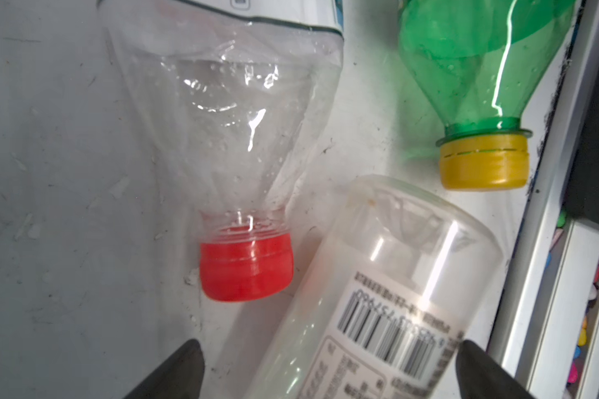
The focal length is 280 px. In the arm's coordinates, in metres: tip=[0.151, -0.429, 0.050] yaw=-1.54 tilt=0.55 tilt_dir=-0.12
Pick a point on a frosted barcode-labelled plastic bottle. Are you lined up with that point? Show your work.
Frosted barcode-labelled plastic bottle: at (376, 297)
Spot straight below the gripper: (330, 359)
Gap right in the picture ~ 0.011 m
Gap up in the picture ~ 0.025 m
Picture right, in the arm's axes = (cos(yaw), sin(yaw)) = (cos(-1.54), sin(-1.54)) = (0.031, -1.000)
Picture up, in the arm's axes = (-sin(yaw), cos(yaw)) = (1.000, 0.031)
Move = gap right * picture right + gap up * picture up = 0.011 * (0.031, -1.000) + 0.025 * (1.000, 0.031) = (0.025, -0.010) m
Goal = tip + move = (0.151, -0.429) + (0.025, -0.010) = (0.176, -0.439) m
Distance to move = sqrt(0.025**2 + (-0.010)**2) = 0.027 m
Lined up (within 0.02 m)? 0.027 >= 0.02, so no
